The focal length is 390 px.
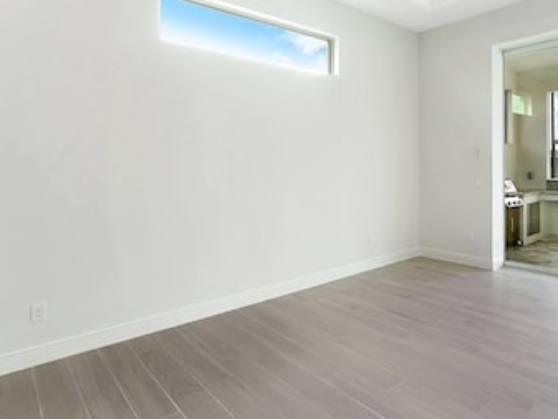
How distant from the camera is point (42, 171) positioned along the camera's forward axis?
2892mm

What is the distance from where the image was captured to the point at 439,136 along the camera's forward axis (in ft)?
16.5

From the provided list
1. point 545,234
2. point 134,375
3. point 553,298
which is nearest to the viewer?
point 134,375

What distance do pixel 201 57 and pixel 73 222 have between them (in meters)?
1.62

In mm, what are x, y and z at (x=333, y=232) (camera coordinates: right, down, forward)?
(670, 244, 4505)

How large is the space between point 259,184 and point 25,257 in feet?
5.96

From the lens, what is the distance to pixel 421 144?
5.30m

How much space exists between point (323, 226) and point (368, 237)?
767mm

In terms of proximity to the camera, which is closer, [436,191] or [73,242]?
[73,242]

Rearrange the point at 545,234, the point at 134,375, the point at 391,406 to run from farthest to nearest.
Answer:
the point at 545,234 → the point at 134,375 → the point at 391,406

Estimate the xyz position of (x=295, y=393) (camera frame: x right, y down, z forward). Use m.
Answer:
(0.13, 1.03, 2.39)

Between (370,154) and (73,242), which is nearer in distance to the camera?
(73,242)

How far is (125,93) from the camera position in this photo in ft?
10.2

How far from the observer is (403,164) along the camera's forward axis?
16.9 feet

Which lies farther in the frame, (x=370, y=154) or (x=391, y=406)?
(x=370, y=154)

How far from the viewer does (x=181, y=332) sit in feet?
11.1

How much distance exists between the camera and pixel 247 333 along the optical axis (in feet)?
10.7

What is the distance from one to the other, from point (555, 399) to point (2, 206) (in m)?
3.46

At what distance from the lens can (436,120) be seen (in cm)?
506

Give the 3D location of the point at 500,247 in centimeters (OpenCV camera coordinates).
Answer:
(283, 48, 467)

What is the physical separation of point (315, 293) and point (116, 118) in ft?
7.90

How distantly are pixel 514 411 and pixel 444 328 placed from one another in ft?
3.53

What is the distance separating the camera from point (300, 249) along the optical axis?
425 centimetres
